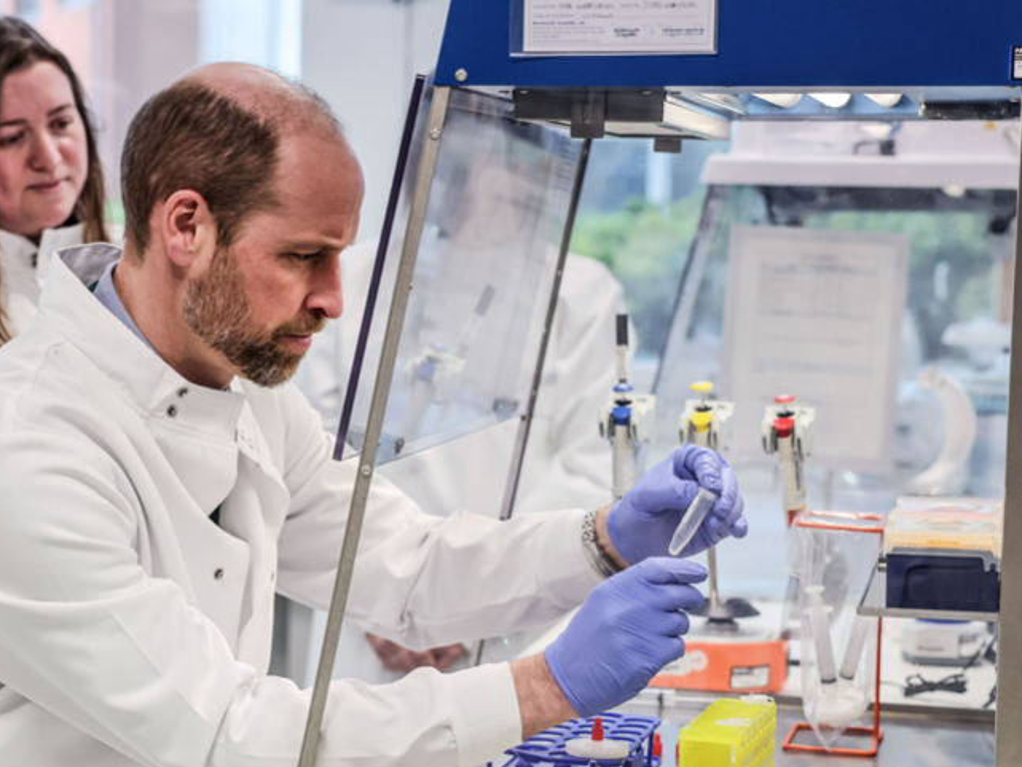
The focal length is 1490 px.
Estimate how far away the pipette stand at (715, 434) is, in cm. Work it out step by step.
Opposite edges: (699, 380), (729, 632)
Real size ≈ 30.0 cm
Size in the image = √((729 - 699)² + (632 - 380)²) = 254 px
Depth = focal length × real size / size in the image = 1490 × 30.0 / 254 = 176.0 cm
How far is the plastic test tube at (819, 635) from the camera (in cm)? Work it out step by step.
Opposite edges: (811, 585), (832, 685)
Real size ≈ 10.4 cm
Size in the image = √((832 - 811)² + (685 - 585)²) = 102 px
Depth = focal length × real size / size in the image = 1490 × 10.4 / 102 = 151.9 cm
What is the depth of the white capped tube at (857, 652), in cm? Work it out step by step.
Opposite edges: (868, 617), (842, 678)
Real size ≈ 6.8 cm
Size in the image = √((868 - 842)² + (678 - 617)²) = 66 px
Depth = focal length × real size / size in the image = 1490 × 6.8 / 66 = 153.5 cm
